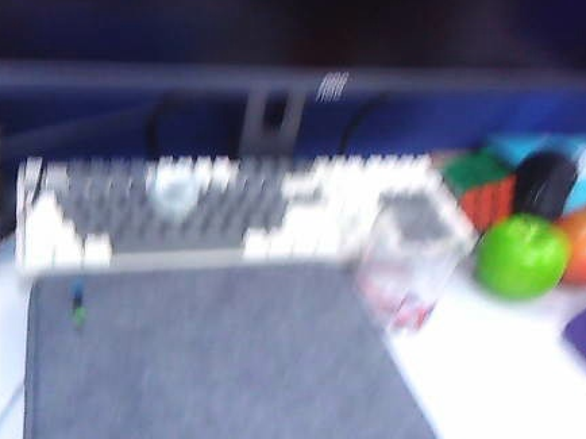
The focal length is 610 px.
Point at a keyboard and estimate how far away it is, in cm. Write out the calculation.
Pixel: (91, 214)
Endpoints: (18, 216), (460, 214)
Size in the image = √((460 - 18)² + (216 - 214)²) = 442 px
Real size ≈ 43.0 cm
Depth = focal length · real size / size in the image = 610 · 43.0 / 442 = 59.3 cm
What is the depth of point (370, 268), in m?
0.523
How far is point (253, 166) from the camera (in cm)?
62.5
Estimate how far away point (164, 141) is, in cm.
65.3
